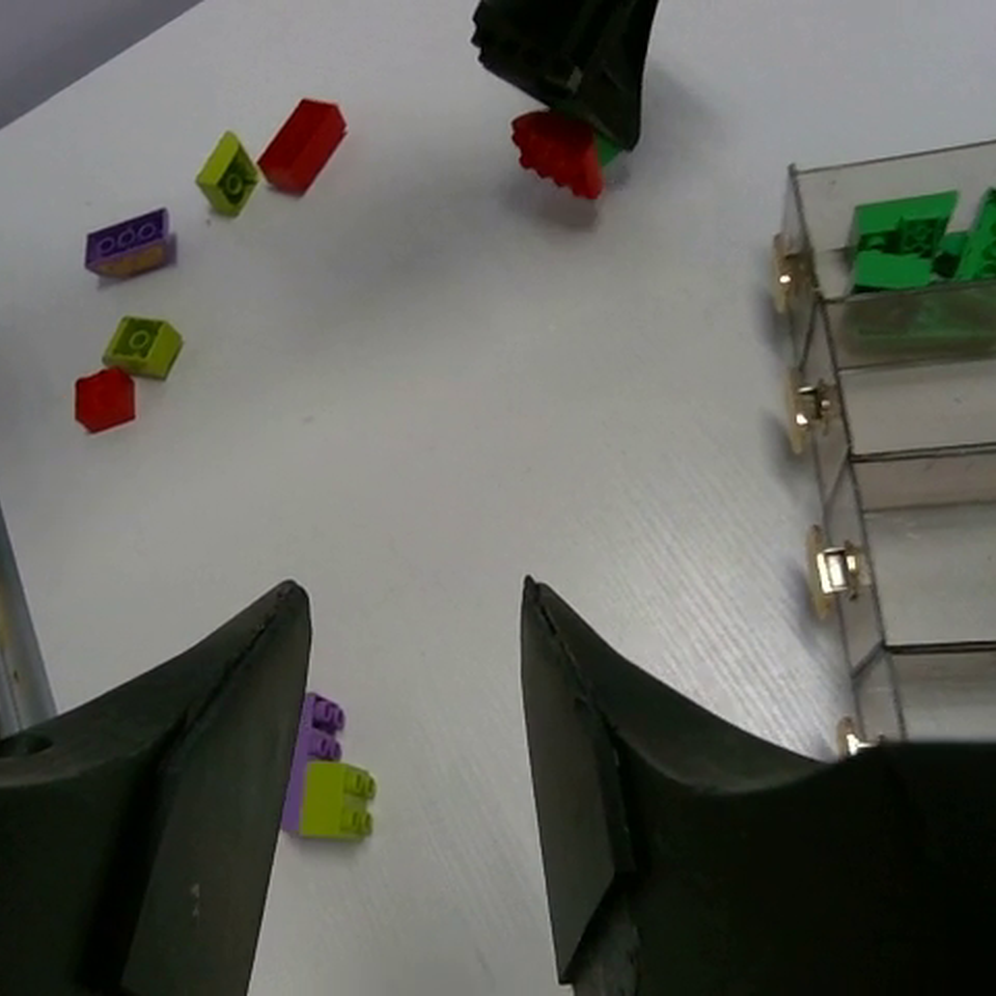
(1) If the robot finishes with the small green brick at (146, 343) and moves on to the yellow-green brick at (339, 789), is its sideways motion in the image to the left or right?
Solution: Right
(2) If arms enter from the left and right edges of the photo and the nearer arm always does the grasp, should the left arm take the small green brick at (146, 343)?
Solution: Yes
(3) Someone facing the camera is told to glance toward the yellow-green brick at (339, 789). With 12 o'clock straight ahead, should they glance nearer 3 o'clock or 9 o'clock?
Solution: 3 o'clock
